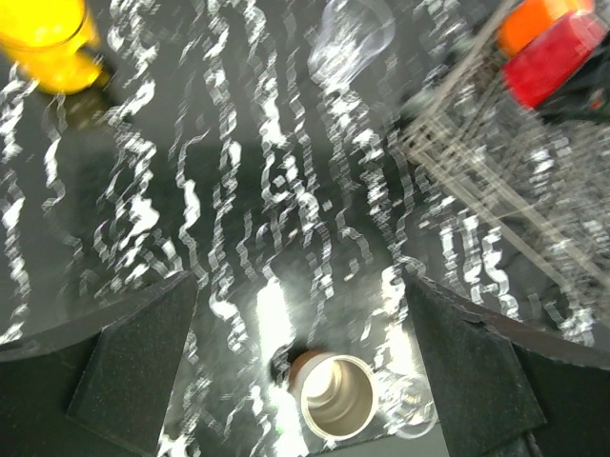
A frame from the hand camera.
nearest to cam (the spot at pixel (449,380)|the spot at pixel (62,65))	The spot at pixel (449,380)
distance from the spot at pixel (449,380) to the spot at pixel (271,412)	35.8 cm
greater camera distance (the spot at pixel (495,26), the spot at pixel (330,427))	The spot at pixel (495,26)
point-to-point distance the spot at pixel (94,293)–the spot at pixel (209,164)	19.0 cm
the spot at pixel (209,164) camera range	44.7 cm
the spot at pixel (271,412) range from camera	41.9 cm
